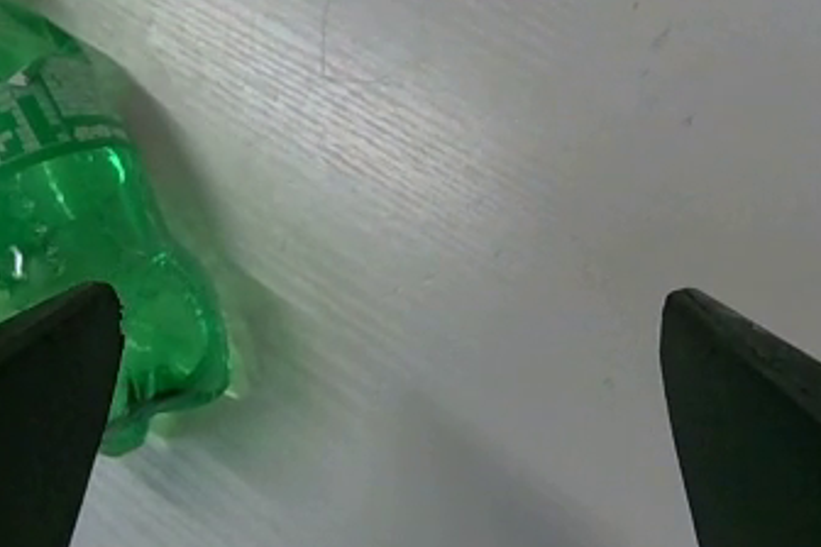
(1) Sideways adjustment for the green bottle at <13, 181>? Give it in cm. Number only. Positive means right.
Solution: -8.8
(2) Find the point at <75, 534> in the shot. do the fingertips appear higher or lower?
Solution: higher
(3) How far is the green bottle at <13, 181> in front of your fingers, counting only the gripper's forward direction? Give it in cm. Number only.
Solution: 6.0
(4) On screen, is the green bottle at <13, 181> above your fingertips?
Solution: yes
